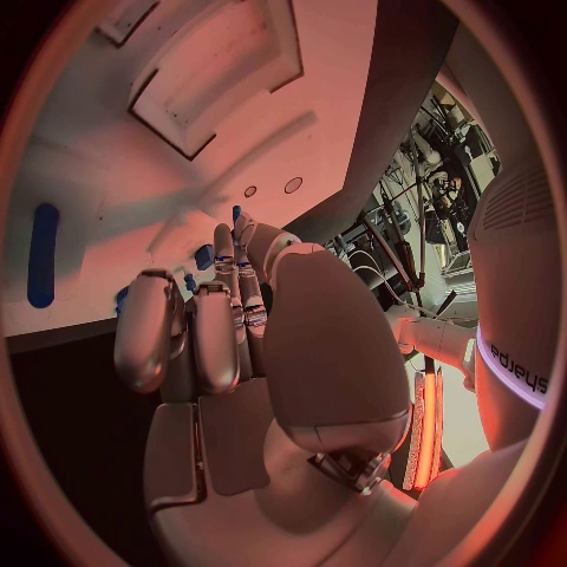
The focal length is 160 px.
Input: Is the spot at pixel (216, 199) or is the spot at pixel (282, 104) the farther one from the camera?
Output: I think the spot at pixel (216, 199).
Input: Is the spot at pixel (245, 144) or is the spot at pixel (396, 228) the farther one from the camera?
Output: I think the spot at pixel (396, 228).
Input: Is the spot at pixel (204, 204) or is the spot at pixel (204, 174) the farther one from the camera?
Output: I think the spot at pixel (204, 204).
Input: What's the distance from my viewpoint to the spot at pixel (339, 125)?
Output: Maybe 5 inches.
